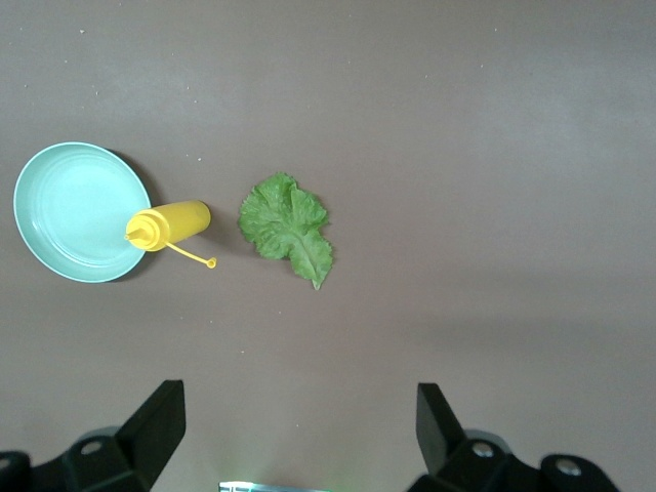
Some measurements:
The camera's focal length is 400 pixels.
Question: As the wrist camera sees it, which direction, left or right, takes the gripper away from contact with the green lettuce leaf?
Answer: right

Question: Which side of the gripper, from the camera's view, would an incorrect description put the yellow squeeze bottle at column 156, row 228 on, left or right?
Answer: right

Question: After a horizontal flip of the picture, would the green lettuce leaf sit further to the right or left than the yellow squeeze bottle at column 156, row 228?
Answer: left

